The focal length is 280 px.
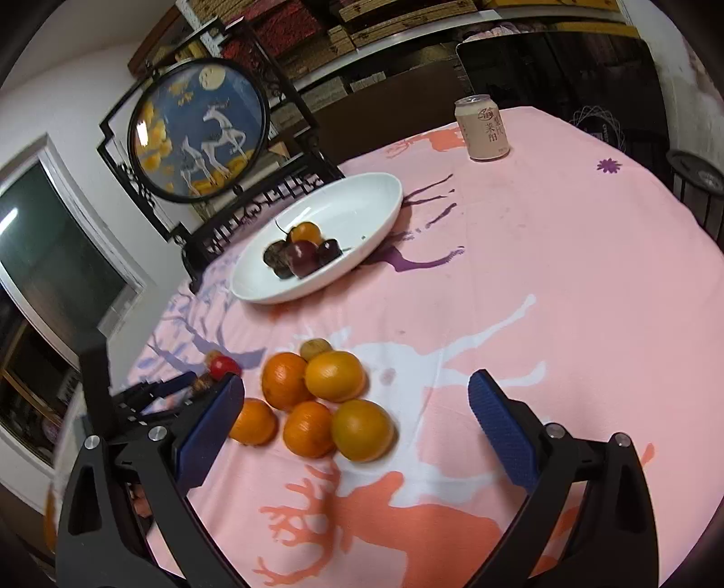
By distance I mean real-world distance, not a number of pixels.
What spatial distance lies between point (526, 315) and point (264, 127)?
1.718 feet

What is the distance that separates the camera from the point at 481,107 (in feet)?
0.912

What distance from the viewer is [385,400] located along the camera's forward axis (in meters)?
0.174

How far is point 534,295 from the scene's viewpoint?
0.167 meters

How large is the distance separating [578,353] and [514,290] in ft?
0.226

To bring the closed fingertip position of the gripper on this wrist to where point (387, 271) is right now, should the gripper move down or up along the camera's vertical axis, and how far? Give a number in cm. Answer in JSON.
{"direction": "up", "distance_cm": 5.9}

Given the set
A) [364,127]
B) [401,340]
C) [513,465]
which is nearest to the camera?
[513,465]

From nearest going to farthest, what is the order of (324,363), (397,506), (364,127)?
(397,506) < (324,363) < (364,127)

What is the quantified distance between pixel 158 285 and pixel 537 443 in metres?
1.567

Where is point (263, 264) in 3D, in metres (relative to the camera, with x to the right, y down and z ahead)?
(-0.140, -0.045, 0.394)

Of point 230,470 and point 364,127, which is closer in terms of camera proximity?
point 230,470

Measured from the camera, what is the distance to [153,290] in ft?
3.794

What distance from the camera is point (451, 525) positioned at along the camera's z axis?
9.9 cm

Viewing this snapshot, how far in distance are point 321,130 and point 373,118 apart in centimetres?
23.8

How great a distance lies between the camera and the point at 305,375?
18.3 centimetres

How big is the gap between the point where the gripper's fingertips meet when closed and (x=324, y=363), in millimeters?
57

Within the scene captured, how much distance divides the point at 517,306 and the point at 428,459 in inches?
4.52

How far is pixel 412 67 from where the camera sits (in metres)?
0.855

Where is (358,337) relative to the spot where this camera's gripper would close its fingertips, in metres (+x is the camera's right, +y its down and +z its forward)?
(-0.001, -0.002, 0.095)

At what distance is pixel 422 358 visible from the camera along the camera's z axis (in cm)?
18.2

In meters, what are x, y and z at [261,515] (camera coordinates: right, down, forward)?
(-0.069, 0.157, 0.142)

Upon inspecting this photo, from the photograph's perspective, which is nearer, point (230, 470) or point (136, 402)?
point (230, 470)

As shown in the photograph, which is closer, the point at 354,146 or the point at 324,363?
the point at 324,363

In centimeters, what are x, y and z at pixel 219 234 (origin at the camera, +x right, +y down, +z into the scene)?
(-30.1, -13.1, 54.2)

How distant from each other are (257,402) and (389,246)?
200 mm

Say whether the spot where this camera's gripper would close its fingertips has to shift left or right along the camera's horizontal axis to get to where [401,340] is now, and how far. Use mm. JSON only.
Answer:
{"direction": "right", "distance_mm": 31}

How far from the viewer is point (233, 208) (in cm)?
51.4
